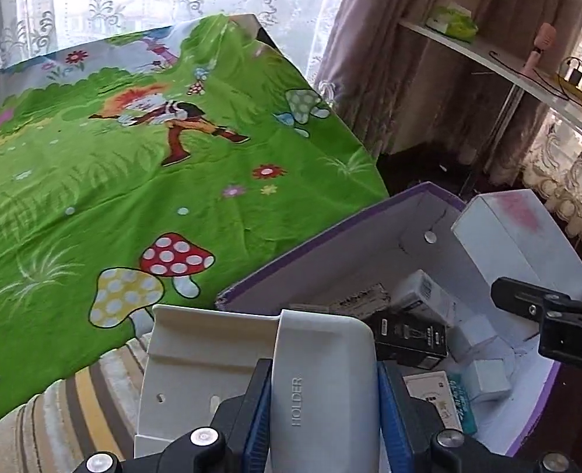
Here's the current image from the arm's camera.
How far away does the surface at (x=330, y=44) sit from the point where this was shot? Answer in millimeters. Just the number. 984
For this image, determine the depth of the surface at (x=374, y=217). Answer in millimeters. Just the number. 368
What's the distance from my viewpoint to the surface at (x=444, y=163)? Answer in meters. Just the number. 1.673
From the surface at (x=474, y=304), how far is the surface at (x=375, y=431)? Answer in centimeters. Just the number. 39.2
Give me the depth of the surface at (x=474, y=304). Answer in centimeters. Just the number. 41.9
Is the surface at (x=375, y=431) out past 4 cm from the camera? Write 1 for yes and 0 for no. 1
